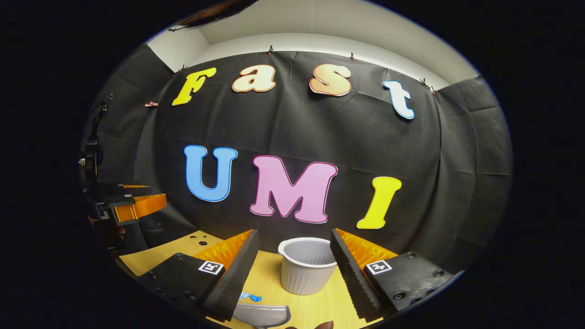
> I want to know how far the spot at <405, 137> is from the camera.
0.541 m
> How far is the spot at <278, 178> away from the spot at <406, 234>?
0.795 m
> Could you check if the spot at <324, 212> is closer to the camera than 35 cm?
no
